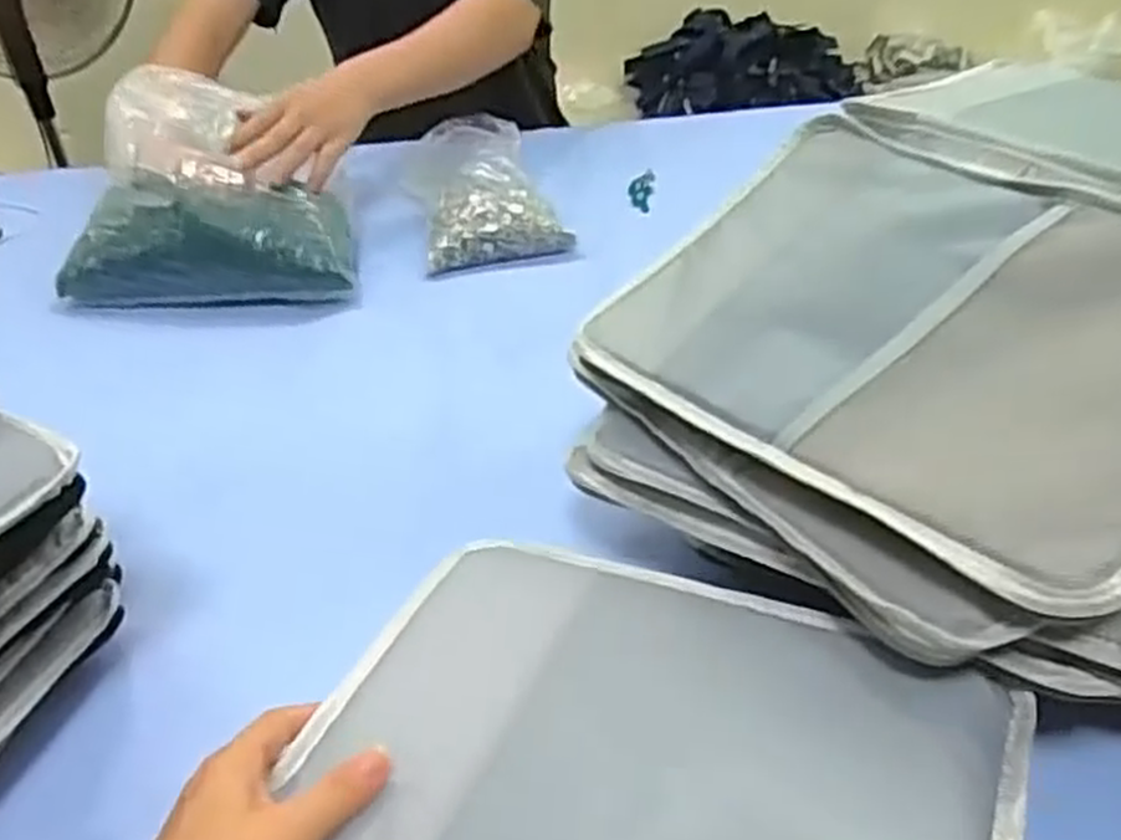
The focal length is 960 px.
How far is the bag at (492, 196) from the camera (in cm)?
103.2
